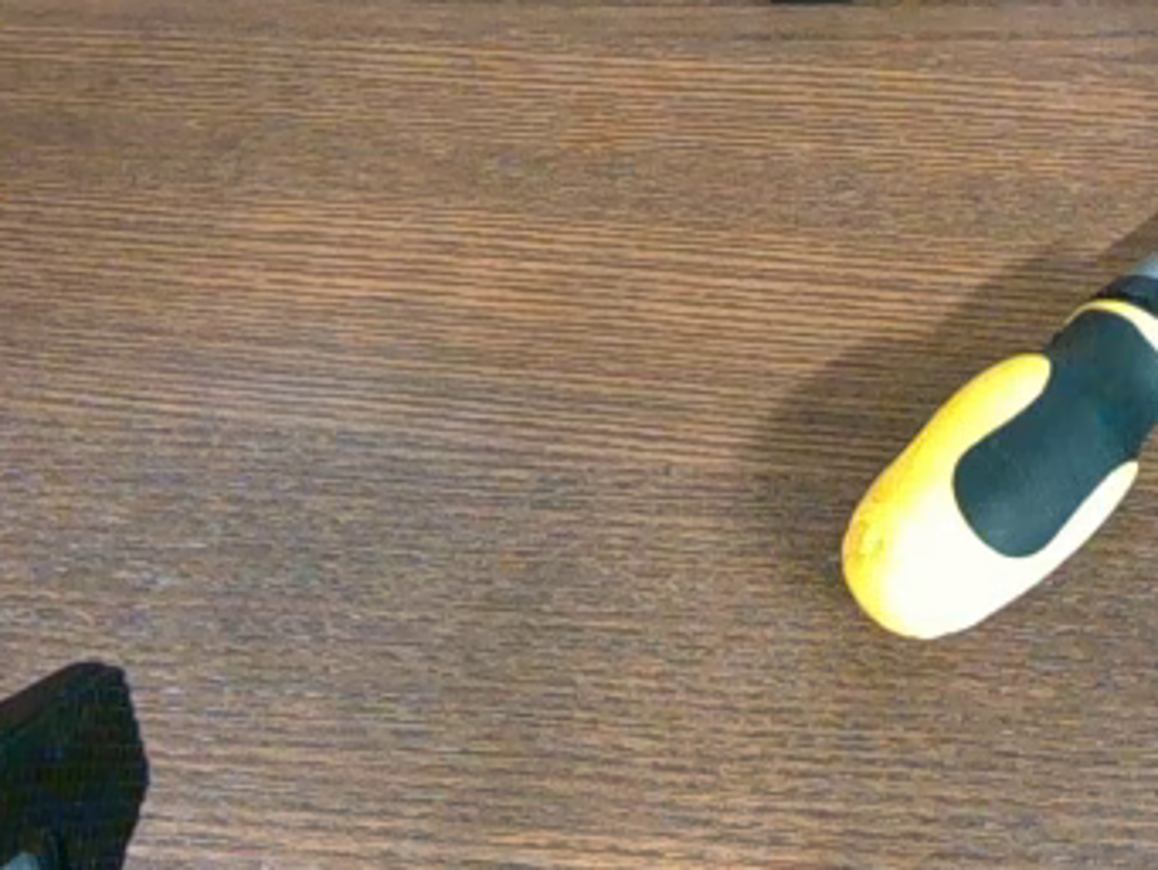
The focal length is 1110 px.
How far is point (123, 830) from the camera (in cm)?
9.3
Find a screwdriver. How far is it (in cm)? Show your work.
Pixel: (1013, 474)
Opposite edges: (1022, 354), (1135, 467)
Span in pixels = sqrt((1135 - 1022)^2 + (467 - 354)^2) = 160 px
Real span ≈ 2.4 cm
Depth = focal length * real span / span in pixels = 1110 * 2.4 / 160 = 16.6 cm
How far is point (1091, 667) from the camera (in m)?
0.18
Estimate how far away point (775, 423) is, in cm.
20.3
